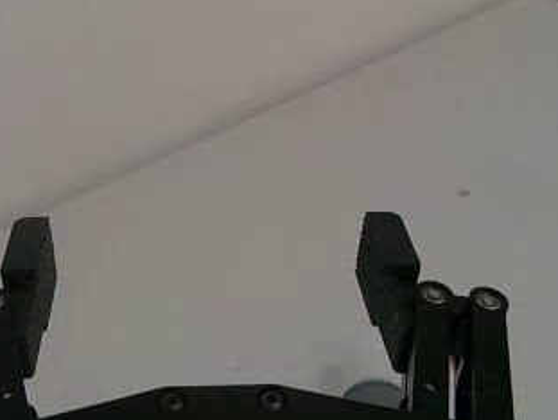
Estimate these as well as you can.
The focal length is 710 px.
the spot at (223, 85) depth (from camera): 19.9 inches
camera proximity the spot at (230, 236) vs the spot at (449, 36): the spot at (230, 236)
distance camera to the spot at (130, 139): 19.1 inches
sensor-to-spot at (112, 108) distance: 18.3 inches
Euclidean the spot at (230, 236)–the spot at (126, 149): 4.6 inches
camera range to the spot at (126, 149): 19.2 inches
the spot at (465, 29) depth value: 22.8 inches
Distance (the spot at (223, 85), the spot at (449, 36)): 7.7 inches
